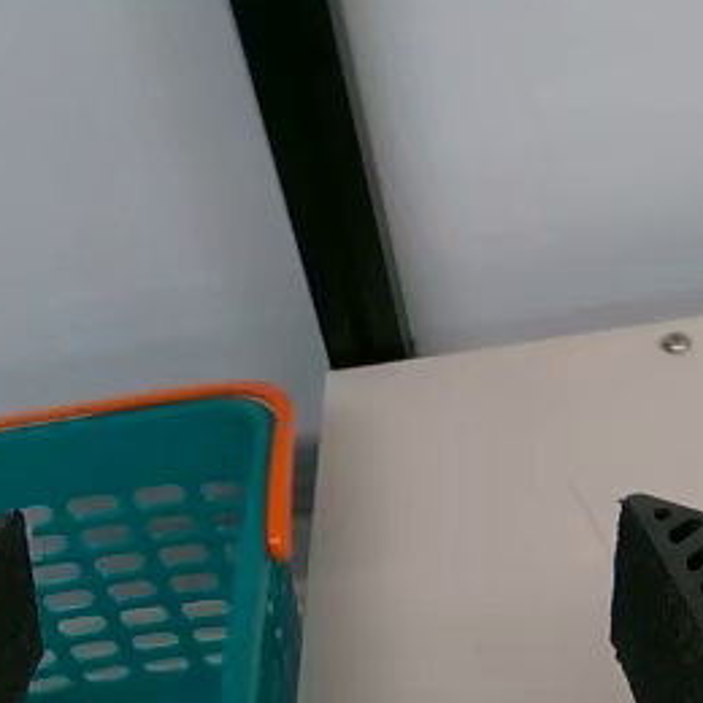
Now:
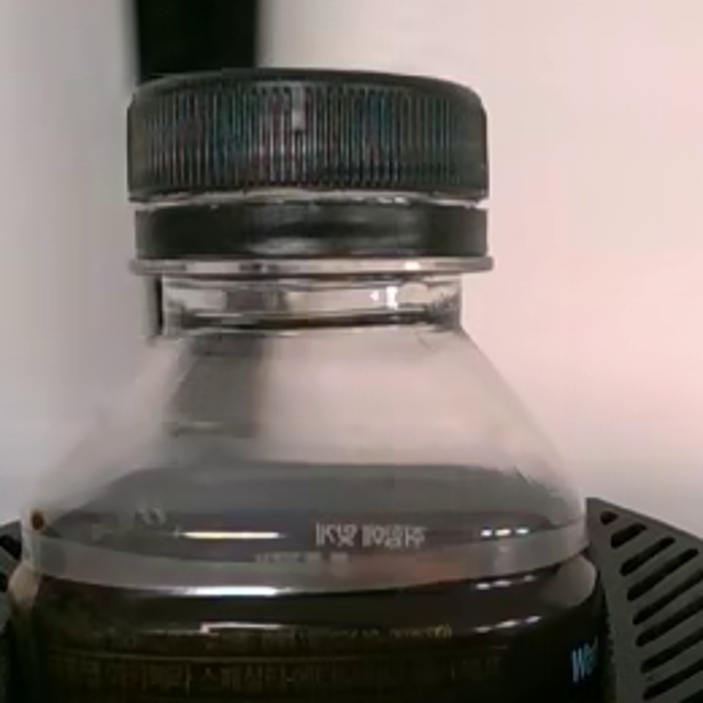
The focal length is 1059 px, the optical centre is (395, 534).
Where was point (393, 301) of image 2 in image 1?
out of view
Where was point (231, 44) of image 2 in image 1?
out of view
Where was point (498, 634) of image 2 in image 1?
moved
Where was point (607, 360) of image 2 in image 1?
[692, 81]
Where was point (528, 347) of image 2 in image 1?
[610, 85]
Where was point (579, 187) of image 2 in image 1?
out of view
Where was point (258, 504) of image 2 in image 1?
out of view
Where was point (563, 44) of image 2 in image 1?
out of view
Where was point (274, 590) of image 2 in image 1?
out of view
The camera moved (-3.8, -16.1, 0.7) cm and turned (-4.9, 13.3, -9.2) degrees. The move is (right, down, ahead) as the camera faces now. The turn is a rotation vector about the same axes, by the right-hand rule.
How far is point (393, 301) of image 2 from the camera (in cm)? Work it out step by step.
In image 1: out of view, so can't triangulate
Depth by eye ≈ 10.4 cm
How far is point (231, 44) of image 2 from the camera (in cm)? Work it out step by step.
In image 1: out of view, so can't triangulate
Depth by eye ≈ 34.7 cm
